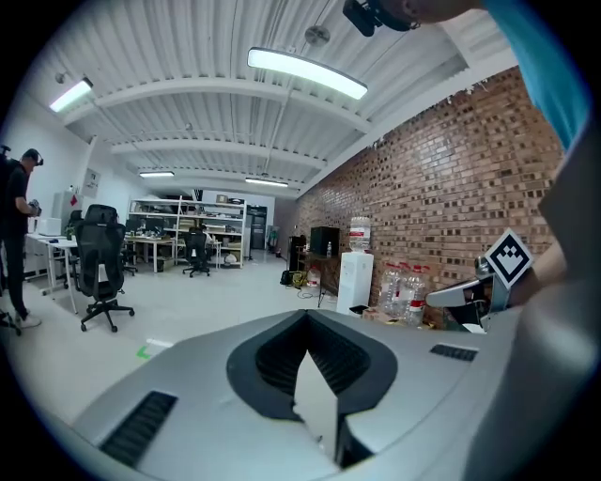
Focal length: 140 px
> So how far away from us is the spot at 264,188 in this picture (metres)? Digits only.
4.82
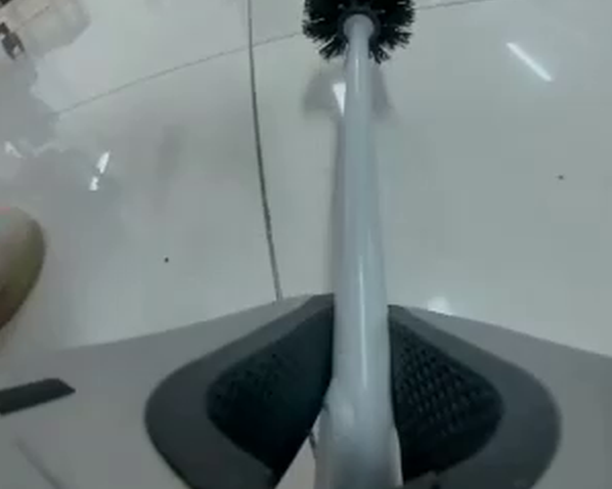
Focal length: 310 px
> So how far away from us is the spot at 82,209 in this picture (metres)? Digits only.
0.25
